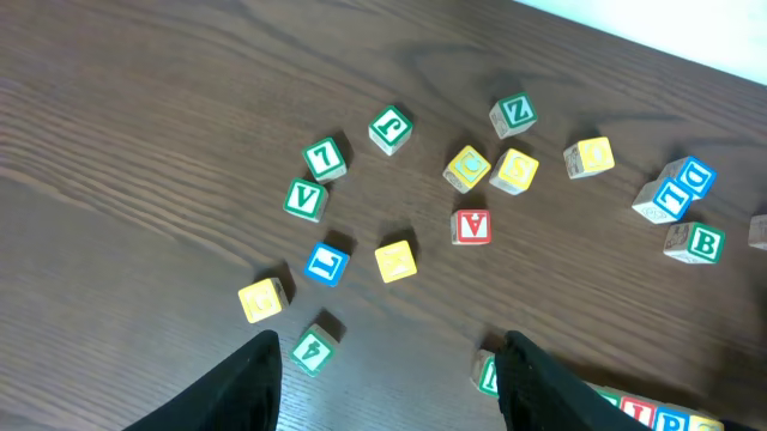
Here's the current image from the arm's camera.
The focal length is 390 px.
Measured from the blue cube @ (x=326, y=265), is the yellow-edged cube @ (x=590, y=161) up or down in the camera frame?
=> up
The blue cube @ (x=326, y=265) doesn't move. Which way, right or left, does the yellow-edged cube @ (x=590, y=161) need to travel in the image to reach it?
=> left
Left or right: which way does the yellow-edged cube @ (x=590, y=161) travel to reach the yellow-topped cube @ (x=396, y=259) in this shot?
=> left
